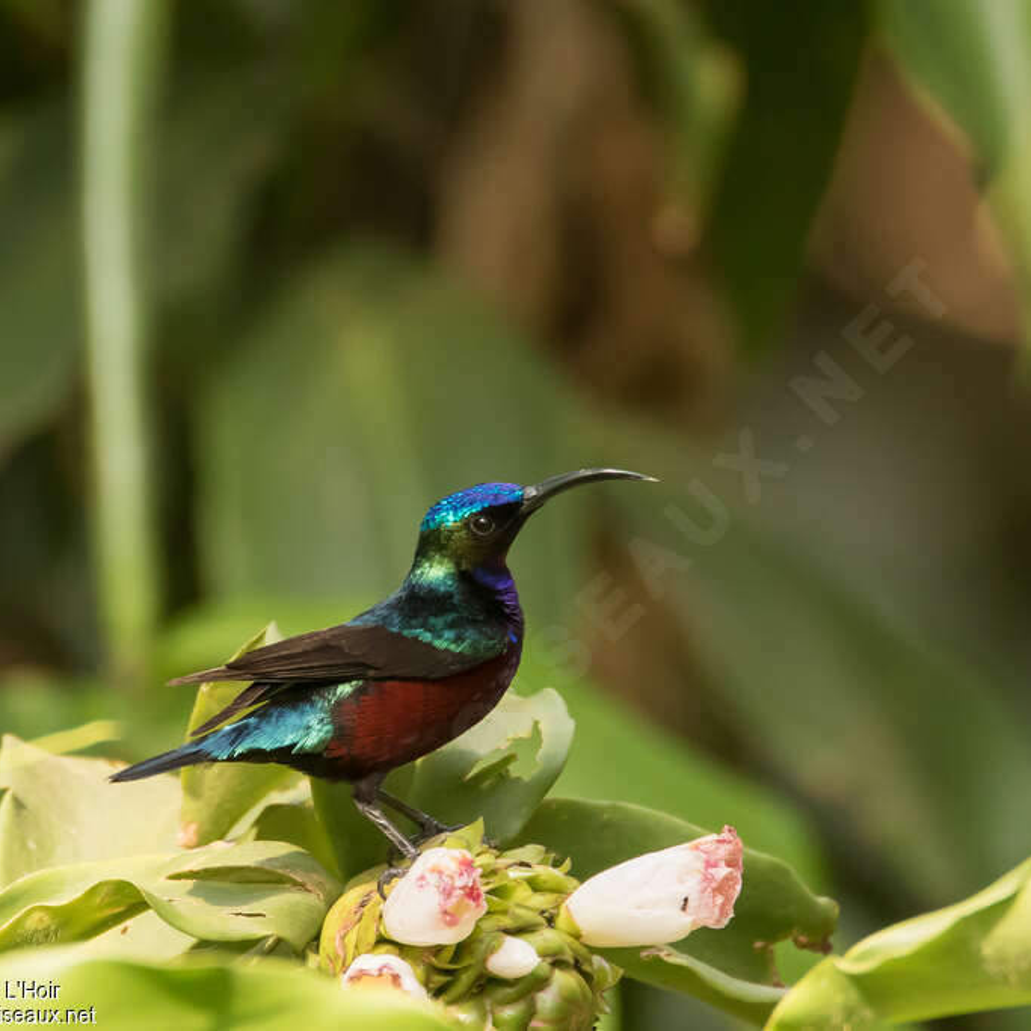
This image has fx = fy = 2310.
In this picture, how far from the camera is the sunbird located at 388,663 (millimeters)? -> The depth is 508 mm.
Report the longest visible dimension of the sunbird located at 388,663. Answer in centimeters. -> 13.4 cm end to end.
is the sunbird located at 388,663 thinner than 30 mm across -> No
